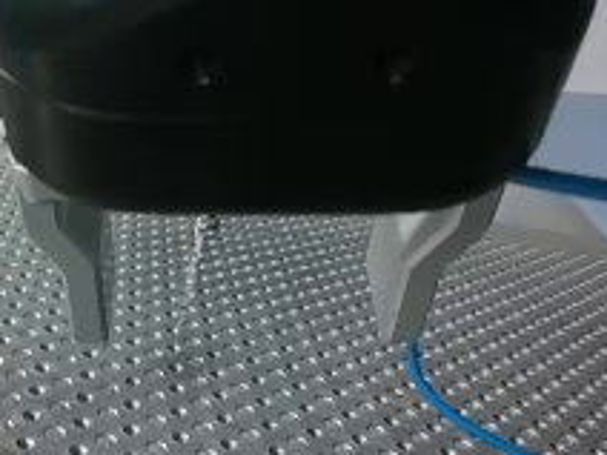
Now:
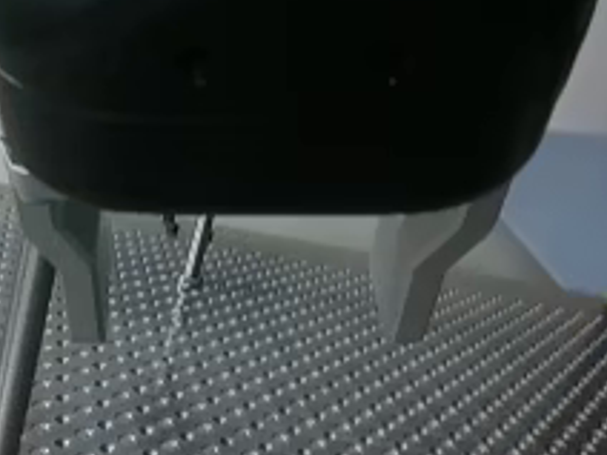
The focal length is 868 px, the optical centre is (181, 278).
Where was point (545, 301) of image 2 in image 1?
[589, 252]
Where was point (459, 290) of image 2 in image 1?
[496, 240]
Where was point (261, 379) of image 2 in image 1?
[263, 305]
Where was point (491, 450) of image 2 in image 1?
[495, 374]
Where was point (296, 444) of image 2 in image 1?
[286, 359]
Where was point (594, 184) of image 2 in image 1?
out of view
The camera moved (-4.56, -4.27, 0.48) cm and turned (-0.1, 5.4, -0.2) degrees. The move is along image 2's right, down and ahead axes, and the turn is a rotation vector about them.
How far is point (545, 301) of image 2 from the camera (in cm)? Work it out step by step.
Match in image 1: (589, 252)
Lens distortion: small
Without the rotation = (589, 252) rotated by (0.1, -5.4, 0.2) degrees = (493, 253)
Shift in x = 493 − 545 = -52 px
Pixels from centre = 493 − 181 = 312 px
Depth = (focal length × move right − pixels from centre × move ahead) ÷ shift = (868 × (-4.56) − 312 × 0.48) ÷ (-52) = (-3958.08 − 149.76) ÷ (-52) = -4107.84 ÷ (-52) = 79.0 cm
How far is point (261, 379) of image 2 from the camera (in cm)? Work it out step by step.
Match in image 1: (263, 305)
Lens distortion: small
Without the rotation = (263, 305) rotated by (0.1, -5.4, 0.2) degrees = (181, 304)
Shift in x = 181 − 261 = -80 px
Pixels from centre = 181 − 181 = 0 px
Depth = (focal length × move right − pixels from centre × move ahead) ÷ shift = (868 × (-4.56) − 0 × 0.48) ÷ (-80) = (-3958.08 − 0) ÷ (-80) = -3958.08 ÷ (-80) = 49.5 cm
